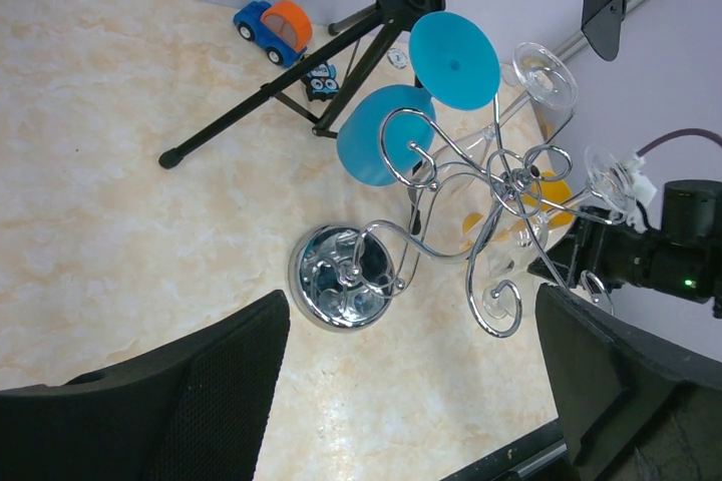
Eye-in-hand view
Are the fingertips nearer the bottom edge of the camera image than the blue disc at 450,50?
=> yes
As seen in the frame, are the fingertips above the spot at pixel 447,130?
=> no
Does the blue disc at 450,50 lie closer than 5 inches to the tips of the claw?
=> no
